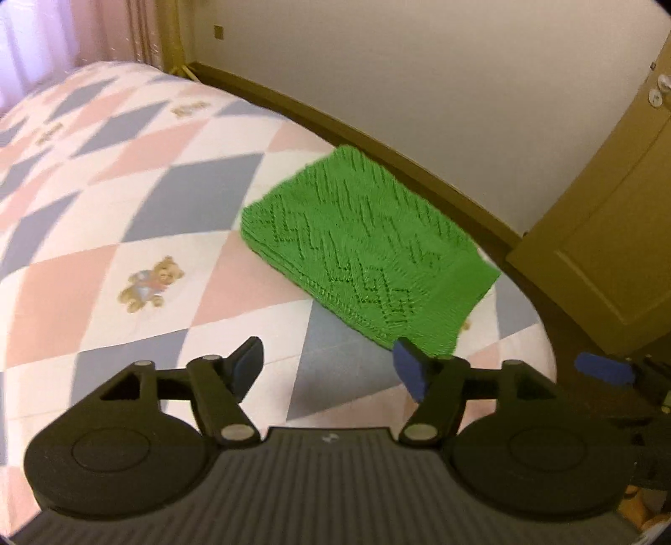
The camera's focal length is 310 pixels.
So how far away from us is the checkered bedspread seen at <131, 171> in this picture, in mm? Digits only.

368

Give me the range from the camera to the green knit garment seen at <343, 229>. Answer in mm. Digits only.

364

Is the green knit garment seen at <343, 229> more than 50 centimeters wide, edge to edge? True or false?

False

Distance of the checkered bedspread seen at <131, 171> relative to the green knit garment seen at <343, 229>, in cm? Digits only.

31.7

